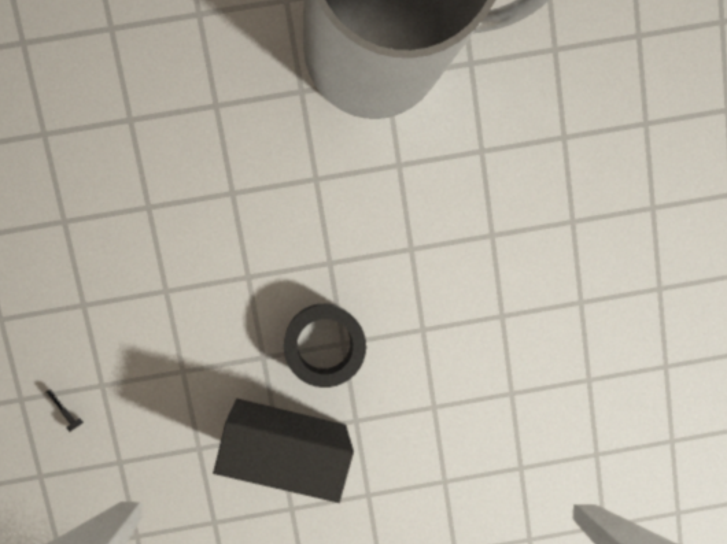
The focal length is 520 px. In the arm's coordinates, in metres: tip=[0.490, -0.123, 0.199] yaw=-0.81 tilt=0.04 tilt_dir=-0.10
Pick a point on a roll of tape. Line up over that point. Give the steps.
Roll of tape: pixel (334, 372)
Where the gripper would land: (321, 355)
Gap right in the picture ≈ 0.007 m
Gap up in the picture ≈ -0.007 m
Picture right, in the arm's axes = (cos(yaw), sin(yaw)) = (cos(-0.81), sin(-0.81)) = (0.689, -0.724)
Picture up, in the arm's axes = (-sin(yaw), cos(yaw)) = (0.724, 0.689)
Move = gap right * picture right + gap up * picture up = 0.007 * (0.689, -0.724) + (-0.007) * (0.724, 0.689) = (0.000, -0.010) m
Target = tip + move = (0.490, -0.123) + (0.000, -0.010) = (0.490, -0.133) m
Distance to move = sqrt(0.000^2 + (-0.010)^2) = 0.010 m
Lined up before the move (within 0.02 m)? 0.010 < 0.02, so yes
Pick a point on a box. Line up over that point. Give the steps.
Box: pixel (284, 451)
Where the gripper would land: (321, 355)
Gap right in the picture ≈ -0.020 m
Gap up in the picture ≈ -0.043 m
Picture right, in the arm's axes = (cos(yaw), sin(yaw)) = (cos(-0.81), sin(-0.81)) = (0.689, -0.724)
Picture up, in the arm's axes = (-sin(yaw), cos(yaw)) = (0.724, 0.689)
Move = gap right * picture right + gap up * picture up = -0.020 * (0.689, -0.724) + (-0.043) * (0.724, 0.689) = (-0.045, -0.015) m
Target = tip + move = (0.490, -0.123) + (-0.045, -0.015) = (0.445, -0.138) m
Distance to move = sqrt((-0.045)^2 + (-0.015)^2) = 0.047 m
Lined up before the move (within 0.02 m)? 0.047 >= 0.02, so no
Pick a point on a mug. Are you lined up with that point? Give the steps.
Mug: pixel (403, 22)
Where the gripper would land: (321, 355)
Gap right in the picture ≈ 0.044 m
Gap up in the picture ≈ 0.189 m
Picture right, in the arm's axes = (cos(yaw), sin(yaw)) = (cos(-0.81), sin(-0.81)) = (0.689, -0.724)
Picture up, in the arm's axes = (-sin(yaw), cos(yaw)) = (0.724, 0.689)
Move = gap right * picture right + gap up * picture up = 0.044 * (0.689, -0.724) + 0.189 * (0.724, 0.689) = (0.167, 0.098) m
Target = tip + move = (0.490, -0.123) + (0.167, 0.098) = (0.657, -0.025) m
Distance to move = sqrt(0.167^2 + 0.098^2) = 0.194 m
Lined up (within 0.02 m)? 0.194 >= 0.02, so no
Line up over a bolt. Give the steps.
Bolt: pixel (65, 413)
Where the gripper would land: (321, 355)
Gap right in the picture ≈ -0.151 m
Gap up in the picture ≈ -0.035 m
Picture right, in the arm's axes = (cos(yaw), sin(yaw)) = (cos(-0.81), sin(-0.81)) = (0.689, -0.724)
Picture up, in the arm's axes = (-sin(yaw), cos(yaw)) = (0.724, 0.689)
Move = gap right * picture right + gap up * picture up = -0.151 * (0.689, -0.724) + (-0.035) * (0.724, 0.689) = (-0.129, 0.085) m
Target = tip + move = (0.490, -0.123) + (-0.129, 0.085) = (0.361, -0.038) m
Distance to move = sqrt((-0.129)^2 + 0.085^2) = 0.154 m
Lined up before the move (within 0.02 m)? 0.154 >= 0.02, so no
